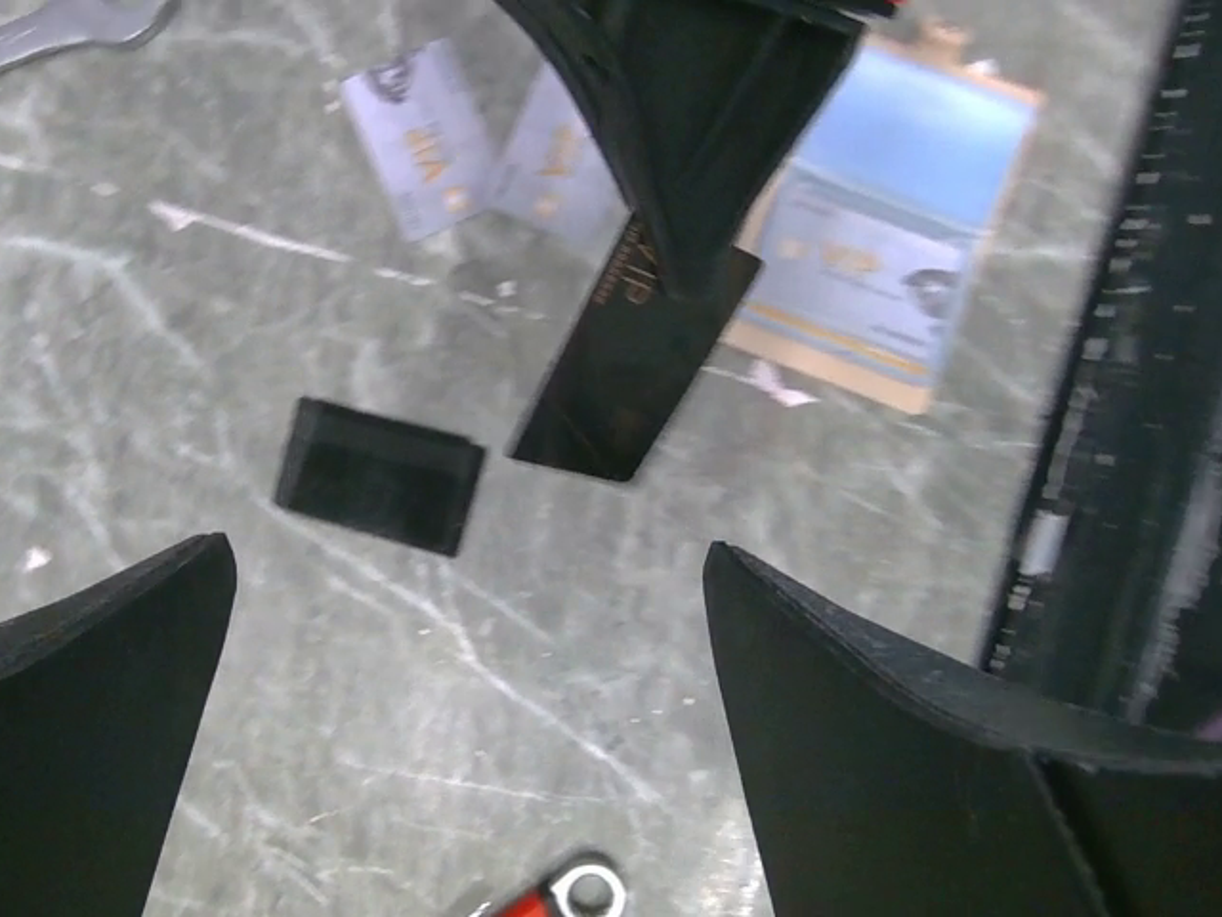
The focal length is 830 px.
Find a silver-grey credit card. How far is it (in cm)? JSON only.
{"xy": [409, 100], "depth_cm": 39.3}
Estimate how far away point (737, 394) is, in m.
0.383
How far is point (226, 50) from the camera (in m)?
0.397
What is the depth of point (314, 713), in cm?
38.6
